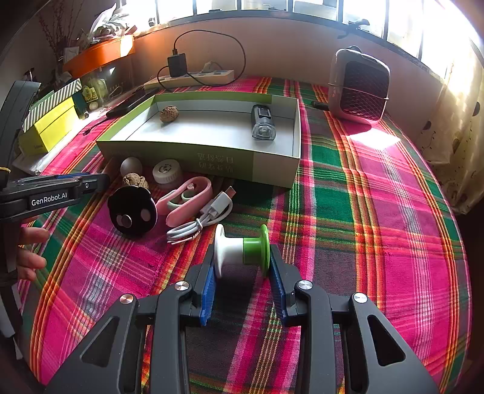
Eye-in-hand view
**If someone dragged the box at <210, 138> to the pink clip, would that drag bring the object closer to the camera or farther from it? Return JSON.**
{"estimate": "closer"}

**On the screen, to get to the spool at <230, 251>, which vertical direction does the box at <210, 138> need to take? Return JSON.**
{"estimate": "down"}

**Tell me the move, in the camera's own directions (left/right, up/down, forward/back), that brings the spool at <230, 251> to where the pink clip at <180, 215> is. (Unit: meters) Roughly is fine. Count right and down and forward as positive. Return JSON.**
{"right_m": -0.04, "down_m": -0.02, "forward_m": 0.04}

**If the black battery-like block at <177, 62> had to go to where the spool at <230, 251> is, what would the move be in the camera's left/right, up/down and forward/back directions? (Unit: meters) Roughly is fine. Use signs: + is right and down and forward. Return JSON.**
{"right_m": 0.16, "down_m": 0.40, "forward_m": -0.27}

